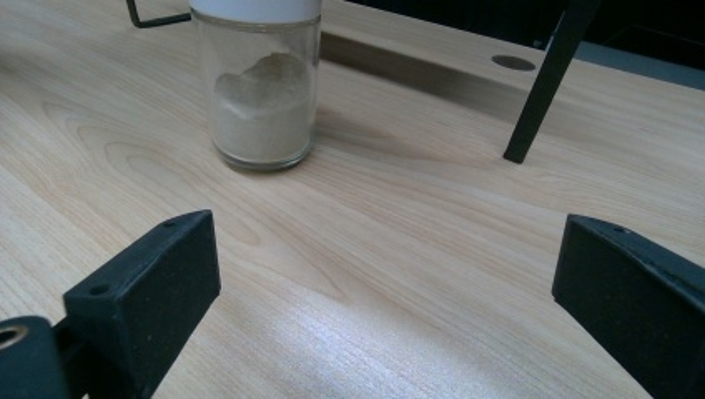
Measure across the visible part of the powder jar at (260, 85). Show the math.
Physical size ≈ 4.8 cm
Opposite edges: (207, 85), (316, 85)
Size in pixels = 316 - 207 = 109 px
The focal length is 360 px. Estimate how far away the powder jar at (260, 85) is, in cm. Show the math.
Depth = focal length * physical size / size in pixels = 360 * 4.8 / 109 = 15.9 cm
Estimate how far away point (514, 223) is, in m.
0.17
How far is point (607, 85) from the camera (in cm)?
34.3
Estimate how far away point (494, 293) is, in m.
0.14
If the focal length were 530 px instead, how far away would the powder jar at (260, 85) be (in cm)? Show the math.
Depth = focal length * physical size / size in pixels = 530 * 4.8 / 109 = 23.3 cm
